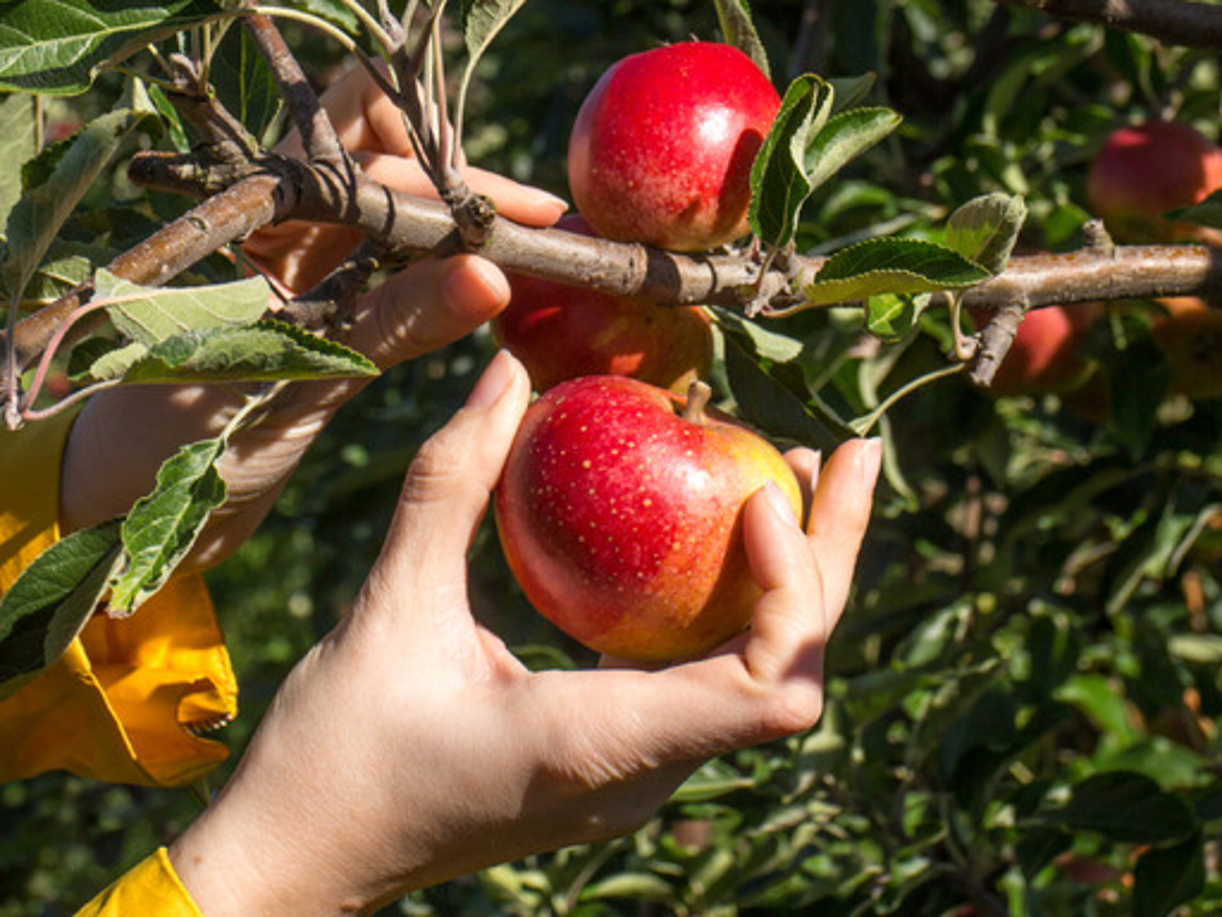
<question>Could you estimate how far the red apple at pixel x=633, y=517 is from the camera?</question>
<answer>It's 55 cm away.</answer>
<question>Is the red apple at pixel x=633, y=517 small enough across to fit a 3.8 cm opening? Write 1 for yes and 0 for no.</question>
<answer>0</answer>
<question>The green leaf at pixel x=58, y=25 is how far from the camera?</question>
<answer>The camera is 46 cm from the green leaf at pixel x=58, y=25.</answer>
